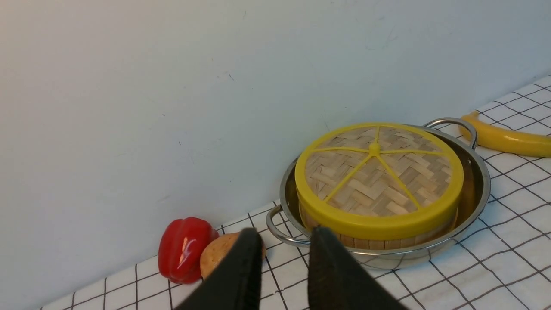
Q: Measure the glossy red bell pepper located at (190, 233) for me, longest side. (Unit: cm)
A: 9.0 centimetres
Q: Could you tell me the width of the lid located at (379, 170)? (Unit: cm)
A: 20.8 centimetres
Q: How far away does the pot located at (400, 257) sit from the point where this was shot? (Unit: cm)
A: 43.8 centimetres
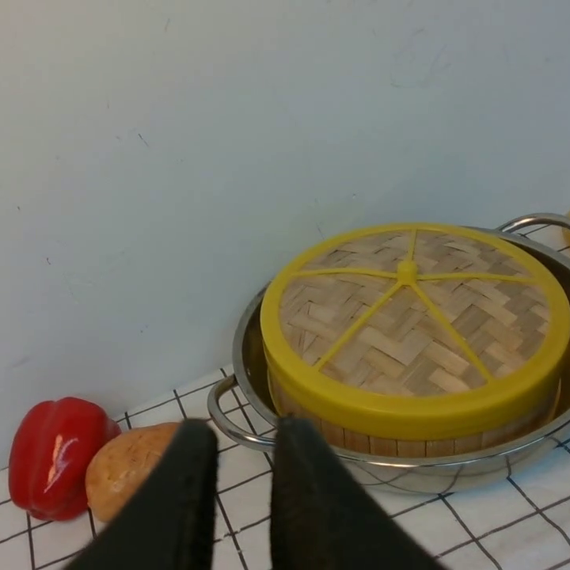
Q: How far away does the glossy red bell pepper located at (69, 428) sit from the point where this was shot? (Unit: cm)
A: 52.9 centimetres
